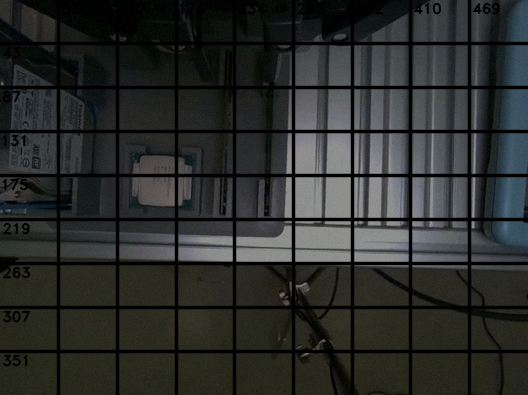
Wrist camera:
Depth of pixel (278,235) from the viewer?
Around 29 centimetres.

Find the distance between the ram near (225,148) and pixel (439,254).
Around 22 centimetres.

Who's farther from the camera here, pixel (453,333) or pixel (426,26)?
Pixel (453,333).

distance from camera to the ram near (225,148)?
Around 28 centimetres.

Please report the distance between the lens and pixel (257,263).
Around 29 centimetres.

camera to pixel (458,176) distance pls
Around 30 centimetres.

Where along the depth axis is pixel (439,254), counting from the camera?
Around 29 centimetres.

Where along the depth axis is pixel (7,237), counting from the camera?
Around 29 centimetres.

